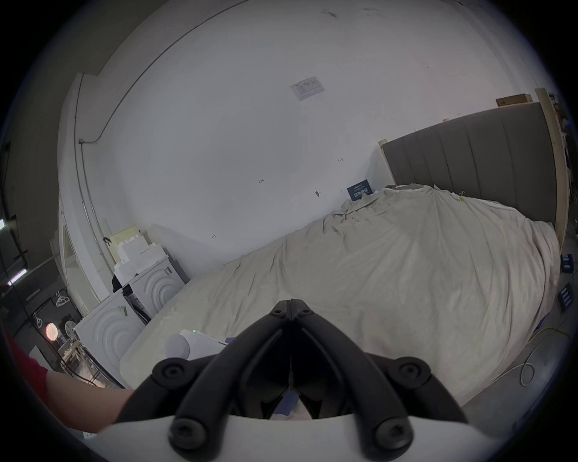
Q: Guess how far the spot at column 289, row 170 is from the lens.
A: Looks like 1.230 m.
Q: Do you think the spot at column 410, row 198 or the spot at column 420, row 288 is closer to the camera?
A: It looks like the spot at column 420, row 288 is nearer.
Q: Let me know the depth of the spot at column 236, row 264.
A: Maybe 1.199 m.
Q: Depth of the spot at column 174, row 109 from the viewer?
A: 1.128 m from the camera.
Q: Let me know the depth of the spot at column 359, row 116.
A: It's roughly 1.039 m from the lens.
